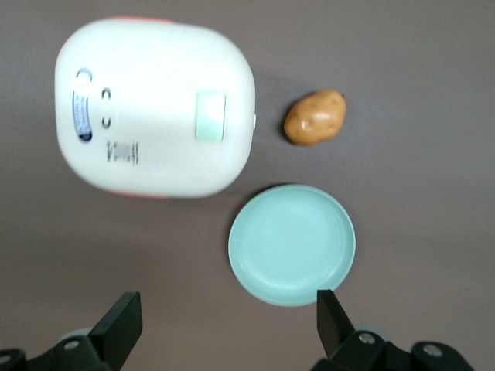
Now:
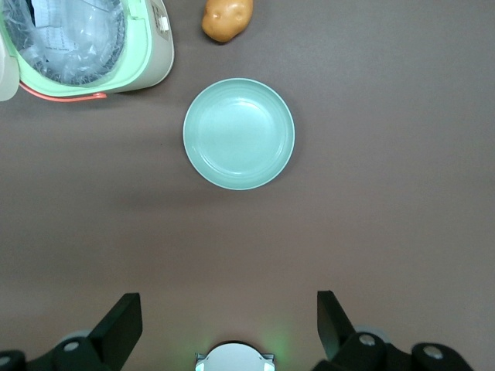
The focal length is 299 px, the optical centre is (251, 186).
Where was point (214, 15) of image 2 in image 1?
[304, 122]
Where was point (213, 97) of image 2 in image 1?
[274, 199]
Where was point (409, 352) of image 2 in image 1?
on the gripper
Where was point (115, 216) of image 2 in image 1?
hidden
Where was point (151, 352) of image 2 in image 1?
out of view
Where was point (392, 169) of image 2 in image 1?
[444, 307]
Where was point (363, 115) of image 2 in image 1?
[425, 247]
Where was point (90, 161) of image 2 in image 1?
[110, 236]
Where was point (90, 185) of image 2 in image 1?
[102, 262]
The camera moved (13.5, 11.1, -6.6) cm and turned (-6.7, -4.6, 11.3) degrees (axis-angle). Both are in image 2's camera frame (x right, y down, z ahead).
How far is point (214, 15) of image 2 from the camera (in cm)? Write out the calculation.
In image 1: (304, 122)
Lens distortion: small
With the camera's turn undone = (304, 122) rotated by (6.7, 4.6, -11.3) degrees = (313, 71)
Parallax in x = 313 - 214 = 99 px
Pixels from centre = 313 - 251 = 62 px
Depth = (focal length * move right - pixels from centre * move ahead) / parallax = (299 * 13.5 - 62 * (-6.6)) / 99 = (4036.5 - (-409.2)) / 99 = 4445.7 / 99 = 44.9 cm
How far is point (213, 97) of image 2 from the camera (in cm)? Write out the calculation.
In image 1: (274, 199)
Lens distortion: small
With the camera's turn undone = (274, 199) rotated by (6.7, 4.6, -11.3) degrees = (297, 157)
Parallax in x = 297 - 213 = 84 px
Pixels from centre = 297 - 251 = 46 px
Depth = (focal length * move right - pixels from centre * move ahead) / parallax = (299 * 13.5 - 46 * (-6.6)) / 84 = (4036.5 - (-303.6)) / 84 = 4340.1 / 84 = 51.7 cm
